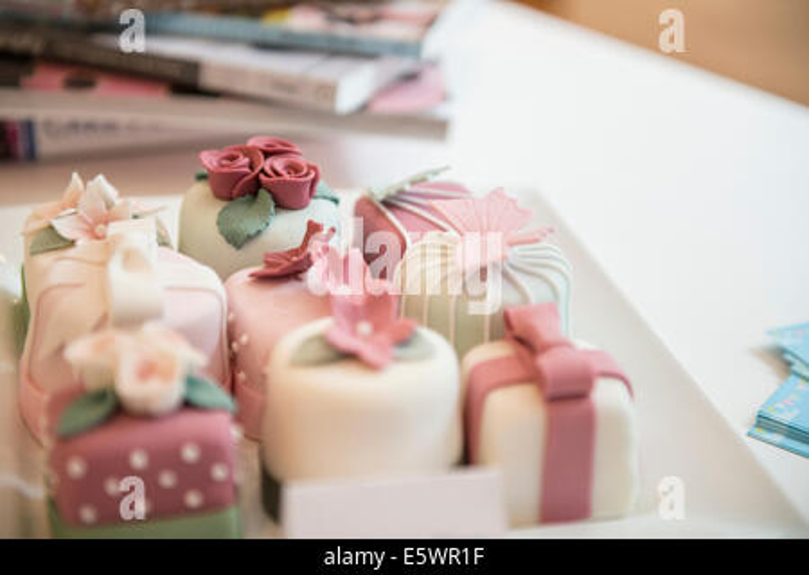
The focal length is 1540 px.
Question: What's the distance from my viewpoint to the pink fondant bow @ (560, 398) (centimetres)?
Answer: 35.0

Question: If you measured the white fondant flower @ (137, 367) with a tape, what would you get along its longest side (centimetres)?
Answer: 3.0

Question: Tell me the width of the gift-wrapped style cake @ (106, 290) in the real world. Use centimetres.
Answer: 4.6

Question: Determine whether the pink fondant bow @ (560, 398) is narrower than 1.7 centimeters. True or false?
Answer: false

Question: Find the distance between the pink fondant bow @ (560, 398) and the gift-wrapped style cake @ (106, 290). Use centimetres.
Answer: 11.2

